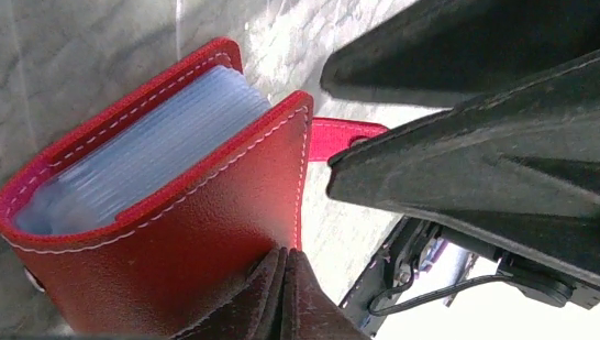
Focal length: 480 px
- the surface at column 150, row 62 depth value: 11.5 cm.
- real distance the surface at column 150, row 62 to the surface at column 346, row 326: 7.6 cm.
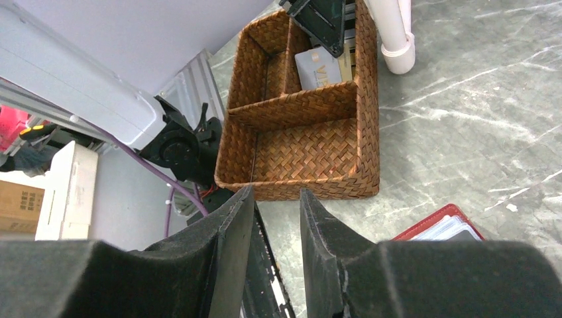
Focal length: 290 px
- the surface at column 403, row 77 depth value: 36.6 cm.
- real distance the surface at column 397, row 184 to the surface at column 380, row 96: 12.0 cm.
